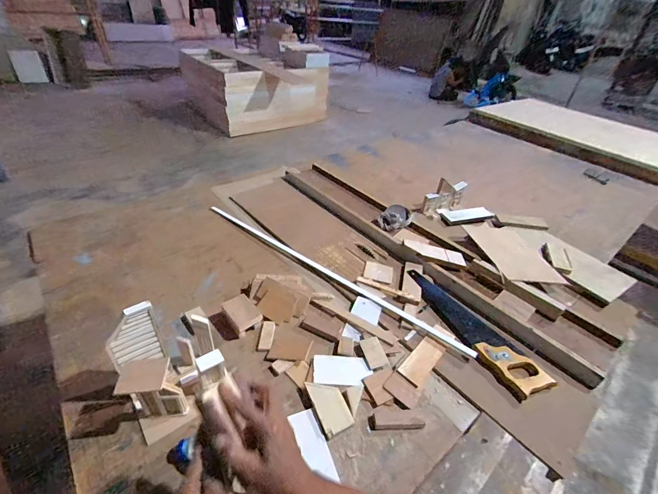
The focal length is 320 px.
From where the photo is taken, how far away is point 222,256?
0.958m

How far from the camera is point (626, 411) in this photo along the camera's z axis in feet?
4.958

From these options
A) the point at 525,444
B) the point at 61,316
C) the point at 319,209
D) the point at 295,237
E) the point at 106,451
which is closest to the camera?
the point at 106,451

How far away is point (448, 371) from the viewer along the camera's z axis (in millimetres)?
700

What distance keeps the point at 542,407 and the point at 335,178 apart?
3.304 ft

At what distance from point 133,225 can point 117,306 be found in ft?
1.233

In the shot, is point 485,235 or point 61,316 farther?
point 485,235

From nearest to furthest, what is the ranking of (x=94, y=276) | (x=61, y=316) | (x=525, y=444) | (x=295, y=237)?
(x=525, y=444) < (x=61, y=316) < (x=94, y=276) < (x=295, y=237)

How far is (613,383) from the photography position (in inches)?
62.90

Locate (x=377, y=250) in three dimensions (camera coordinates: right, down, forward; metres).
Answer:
(0.150, 0.011, 1.004)

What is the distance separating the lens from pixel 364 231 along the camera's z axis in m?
1.101

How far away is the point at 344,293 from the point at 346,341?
15.5 cm

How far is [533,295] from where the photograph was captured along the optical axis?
2.802ft

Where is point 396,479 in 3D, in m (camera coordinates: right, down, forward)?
(0.113, 0.390, 0.545)

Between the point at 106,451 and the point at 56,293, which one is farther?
the point at 56,293

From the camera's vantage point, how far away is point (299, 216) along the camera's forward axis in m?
1.161

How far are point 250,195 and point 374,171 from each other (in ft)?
2.041

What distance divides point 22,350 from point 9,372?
220 mm

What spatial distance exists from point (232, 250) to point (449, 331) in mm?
641

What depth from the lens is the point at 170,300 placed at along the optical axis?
83.0 centimetres

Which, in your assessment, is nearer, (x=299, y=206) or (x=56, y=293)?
(x=56, y=293)

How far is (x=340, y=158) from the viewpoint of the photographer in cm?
160.1

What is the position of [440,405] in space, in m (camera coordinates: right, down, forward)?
(0.222, 0.316, 0.646)
